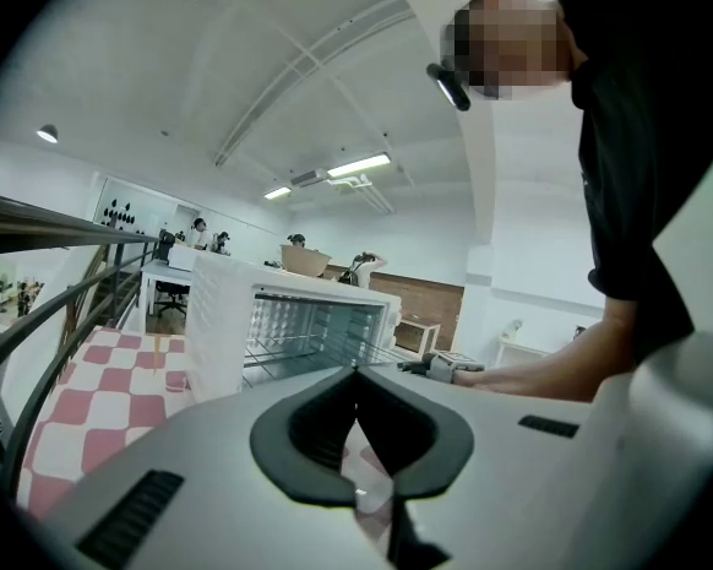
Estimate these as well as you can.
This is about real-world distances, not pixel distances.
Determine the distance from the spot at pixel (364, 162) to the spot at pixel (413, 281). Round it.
225 centimetres
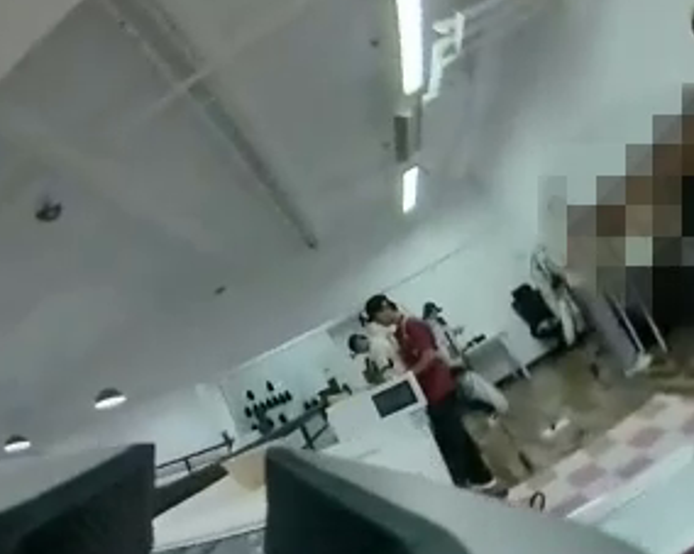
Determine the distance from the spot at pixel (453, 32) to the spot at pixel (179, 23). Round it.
194 centimetres
